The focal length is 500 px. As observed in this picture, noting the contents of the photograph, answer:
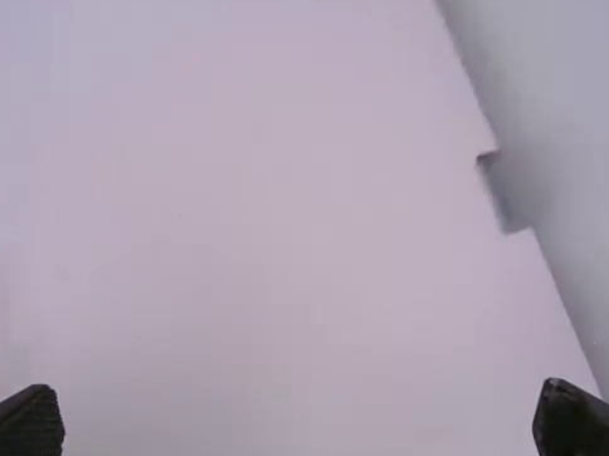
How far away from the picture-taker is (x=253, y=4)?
34.0 centimetres

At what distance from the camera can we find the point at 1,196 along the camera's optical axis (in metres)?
0.24

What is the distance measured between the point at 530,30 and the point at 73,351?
0.38m

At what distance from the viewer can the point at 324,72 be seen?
1.142 feet

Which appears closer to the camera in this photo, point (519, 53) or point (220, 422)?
point (220, 422)

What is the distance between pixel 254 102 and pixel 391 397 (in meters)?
0.20

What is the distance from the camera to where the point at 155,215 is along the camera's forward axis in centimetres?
26.9

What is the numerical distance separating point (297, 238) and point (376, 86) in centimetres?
14.1

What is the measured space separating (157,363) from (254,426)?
6.1cm

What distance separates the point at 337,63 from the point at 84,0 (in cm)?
16.9

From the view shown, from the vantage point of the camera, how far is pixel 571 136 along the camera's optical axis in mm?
369

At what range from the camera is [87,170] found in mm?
261

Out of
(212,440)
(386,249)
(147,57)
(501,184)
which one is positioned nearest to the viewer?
(212,440)

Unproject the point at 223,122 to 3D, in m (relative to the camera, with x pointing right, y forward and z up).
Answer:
(-0.050, 0.303, 0.065)

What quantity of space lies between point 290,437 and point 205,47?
0.24 m

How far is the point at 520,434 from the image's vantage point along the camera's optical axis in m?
0.33

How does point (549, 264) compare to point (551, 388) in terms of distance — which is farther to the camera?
point (549, 264)

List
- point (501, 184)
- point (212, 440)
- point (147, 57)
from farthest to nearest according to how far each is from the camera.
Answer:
point (501, 184)
point (147, 57)
point (212, 440)

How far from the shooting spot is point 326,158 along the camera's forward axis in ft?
1.07

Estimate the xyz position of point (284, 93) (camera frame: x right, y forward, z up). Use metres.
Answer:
(-0.013, 0.329, 0.090)

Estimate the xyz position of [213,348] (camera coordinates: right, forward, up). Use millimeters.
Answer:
(-48, 261, -64)

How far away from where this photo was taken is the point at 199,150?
0.956 ft

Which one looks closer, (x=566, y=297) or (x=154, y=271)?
(x=154, y=271)
